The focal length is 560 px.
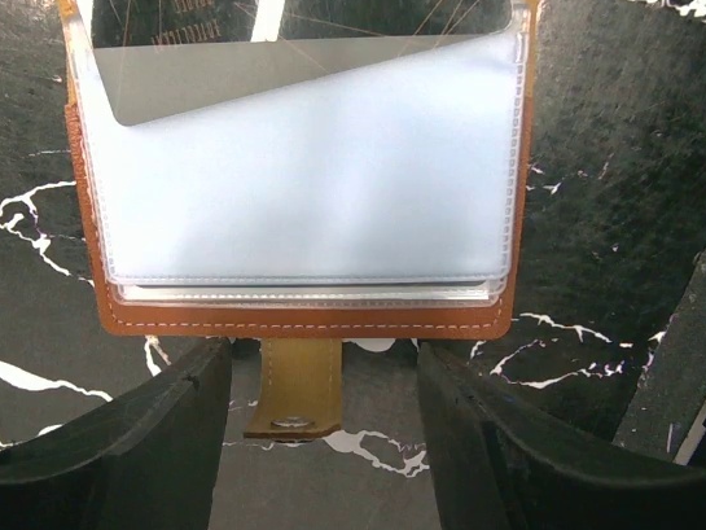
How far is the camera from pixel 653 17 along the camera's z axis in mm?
127

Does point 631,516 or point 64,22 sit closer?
point 631,516

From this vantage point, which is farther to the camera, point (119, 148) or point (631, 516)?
point (119, 148)

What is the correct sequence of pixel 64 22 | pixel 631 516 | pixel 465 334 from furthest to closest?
pixel 465 334
pixel 64 22
pixel 631 516

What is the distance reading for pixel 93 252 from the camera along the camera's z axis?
0.426ft

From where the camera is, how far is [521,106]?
0.12 m

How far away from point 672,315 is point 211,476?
12.4cm

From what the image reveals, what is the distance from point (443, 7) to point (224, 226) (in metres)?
0.07

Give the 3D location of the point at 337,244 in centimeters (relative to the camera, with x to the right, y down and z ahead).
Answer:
(-0.4, -0.5, 12.9)

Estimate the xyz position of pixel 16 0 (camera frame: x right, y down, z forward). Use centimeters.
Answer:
(-7.6, -5.9, 12.4)

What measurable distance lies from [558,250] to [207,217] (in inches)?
3.41

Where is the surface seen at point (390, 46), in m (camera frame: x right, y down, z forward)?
(0.008, -0.045, 0.117)

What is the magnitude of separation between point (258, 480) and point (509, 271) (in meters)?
0.10

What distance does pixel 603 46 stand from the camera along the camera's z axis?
129 mm

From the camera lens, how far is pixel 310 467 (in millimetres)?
163

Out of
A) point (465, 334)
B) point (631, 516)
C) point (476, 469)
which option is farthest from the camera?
point (465, 334)

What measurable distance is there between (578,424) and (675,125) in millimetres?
82

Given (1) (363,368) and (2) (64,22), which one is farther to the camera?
(1) (363,368)

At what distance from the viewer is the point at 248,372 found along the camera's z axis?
15.3 centimetres

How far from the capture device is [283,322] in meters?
0.14

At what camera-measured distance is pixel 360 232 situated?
0.419 ft

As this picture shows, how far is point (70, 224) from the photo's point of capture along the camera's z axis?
14.0 centimetres
